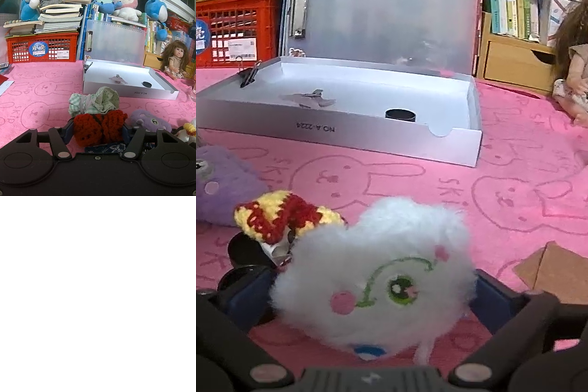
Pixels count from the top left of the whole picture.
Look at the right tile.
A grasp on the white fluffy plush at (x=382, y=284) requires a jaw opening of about 68mm.
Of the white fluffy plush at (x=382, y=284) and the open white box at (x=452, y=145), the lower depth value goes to the white fluffy plush.
